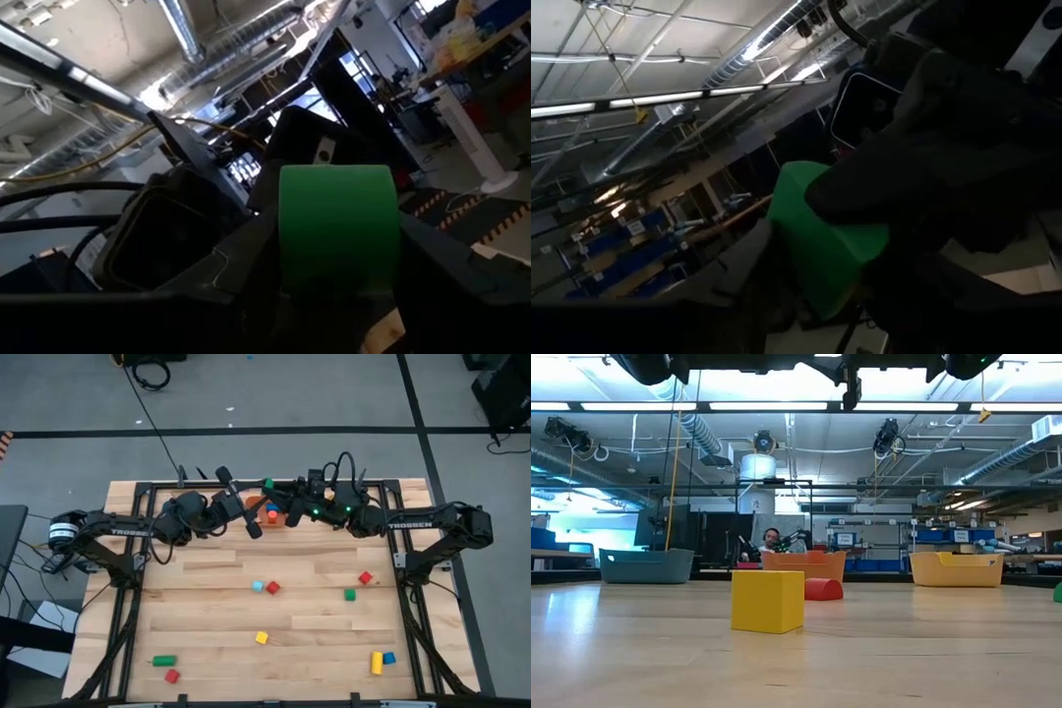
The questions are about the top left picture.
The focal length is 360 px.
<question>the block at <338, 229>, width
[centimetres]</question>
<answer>3.1cm</answer>
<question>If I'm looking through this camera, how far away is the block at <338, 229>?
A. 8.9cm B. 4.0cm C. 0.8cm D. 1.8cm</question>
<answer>A</answer>
